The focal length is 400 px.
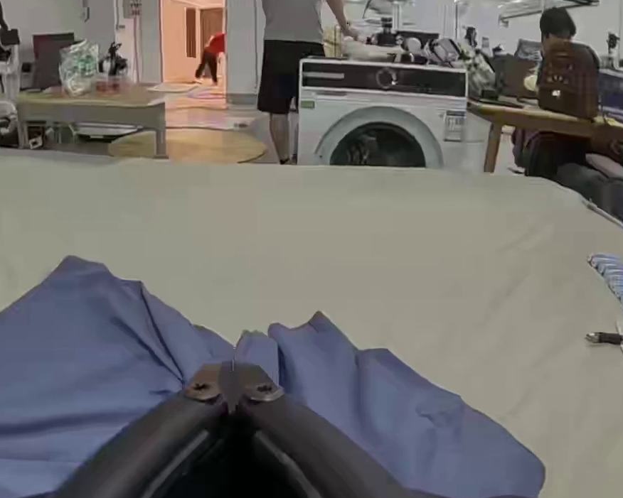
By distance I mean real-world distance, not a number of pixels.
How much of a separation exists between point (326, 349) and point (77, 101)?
3.906ft

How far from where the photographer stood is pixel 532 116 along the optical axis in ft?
4.040

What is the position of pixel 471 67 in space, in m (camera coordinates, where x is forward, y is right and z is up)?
(1.415, 0.653, 0.675)

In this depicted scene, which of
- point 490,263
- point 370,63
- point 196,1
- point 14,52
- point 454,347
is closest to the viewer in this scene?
point 454,347

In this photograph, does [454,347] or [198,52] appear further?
[198,52]

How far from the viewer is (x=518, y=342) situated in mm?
440

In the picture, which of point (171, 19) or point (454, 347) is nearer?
point (454, 347)

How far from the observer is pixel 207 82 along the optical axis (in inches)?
236.23

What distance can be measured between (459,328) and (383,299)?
0.340 ft

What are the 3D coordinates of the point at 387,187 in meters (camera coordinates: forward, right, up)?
(0.948, 0.182, 0.142)

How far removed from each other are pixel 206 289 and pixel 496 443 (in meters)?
0.373

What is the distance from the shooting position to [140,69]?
555.6cm

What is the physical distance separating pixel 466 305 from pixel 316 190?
1.581 ft

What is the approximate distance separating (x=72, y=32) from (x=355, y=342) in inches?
242.41

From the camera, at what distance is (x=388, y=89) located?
4.177 ft

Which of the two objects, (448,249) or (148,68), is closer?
(448,249)

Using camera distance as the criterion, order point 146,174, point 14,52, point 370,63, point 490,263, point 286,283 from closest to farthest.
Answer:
point 286,283, point 490,263, point 146,174, point 370,63, point 14,52

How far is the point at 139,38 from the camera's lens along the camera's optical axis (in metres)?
5.353

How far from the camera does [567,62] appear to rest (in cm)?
116.4

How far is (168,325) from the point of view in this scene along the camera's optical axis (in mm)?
391

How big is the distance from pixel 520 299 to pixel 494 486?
32.2 centimetres

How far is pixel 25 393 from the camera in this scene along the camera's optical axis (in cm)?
28.3

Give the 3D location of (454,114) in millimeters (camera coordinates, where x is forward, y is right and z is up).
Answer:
(1299, 507, 439)
